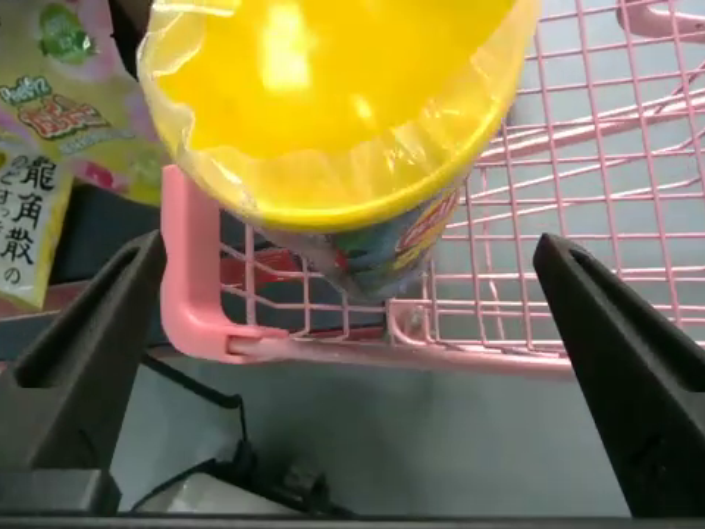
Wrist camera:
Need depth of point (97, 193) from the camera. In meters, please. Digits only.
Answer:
0.463
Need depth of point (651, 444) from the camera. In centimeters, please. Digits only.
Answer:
8.5
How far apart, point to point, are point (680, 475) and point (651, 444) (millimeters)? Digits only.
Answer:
7
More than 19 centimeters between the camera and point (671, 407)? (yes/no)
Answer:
No.
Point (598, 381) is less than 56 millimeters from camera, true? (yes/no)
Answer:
No.
